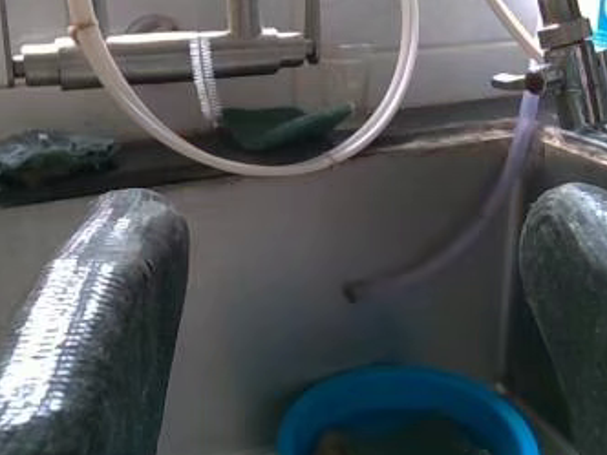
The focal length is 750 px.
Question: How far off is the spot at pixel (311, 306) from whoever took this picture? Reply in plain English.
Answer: The z-distance from the camera to the spot at pixel (311, 306) is 20.0 inches.

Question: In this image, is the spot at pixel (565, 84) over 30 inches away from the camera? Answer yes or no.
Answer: no

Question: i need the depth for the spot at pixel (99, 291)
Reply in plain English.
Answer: The spot at pixel (99, 291) lies at roughly 2.8 inches from the camera.

